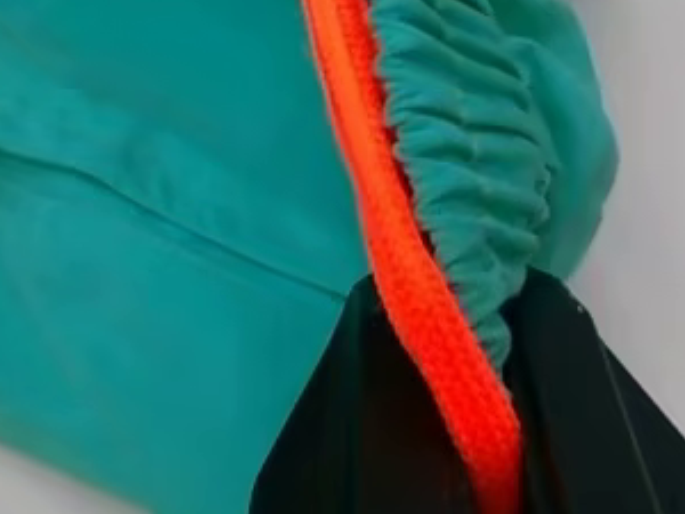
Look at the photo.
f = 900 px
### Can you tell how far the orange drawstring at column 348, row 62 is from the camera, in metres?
roughly 0.073 m

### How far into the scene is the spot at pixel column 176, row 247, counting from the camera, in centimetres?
roughly 16.6 cm

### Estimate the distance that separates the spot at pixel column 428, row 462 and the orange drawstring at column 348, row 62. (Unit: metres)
roughly 0.032 m

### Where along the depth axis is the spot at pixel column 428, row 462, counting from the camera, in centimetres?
roughly 6.2 cm

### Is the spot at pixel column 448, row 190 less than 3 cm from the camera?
no

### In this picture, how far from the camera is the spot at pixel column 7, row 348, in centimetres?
roughly 17.5 cm

